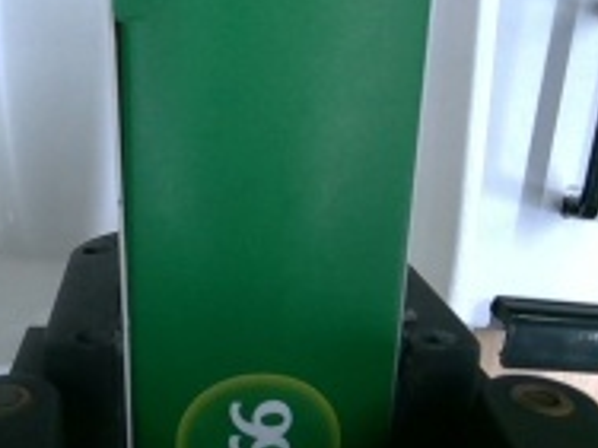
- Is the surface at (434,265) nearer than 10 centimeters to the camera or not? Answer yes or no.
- no
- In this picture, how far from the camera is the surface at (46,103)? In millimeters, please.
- about 298 millimeters
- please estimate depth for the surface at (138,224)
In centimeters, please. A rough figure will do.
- about 7 centimeters
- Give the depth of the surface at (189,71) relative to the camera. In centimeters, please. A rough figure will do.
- about 7 centimeters
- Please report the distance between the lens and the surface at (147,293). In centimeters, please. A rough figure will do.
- about 7 centimeters
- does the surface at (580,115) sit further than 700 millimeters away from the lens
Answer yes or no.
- no
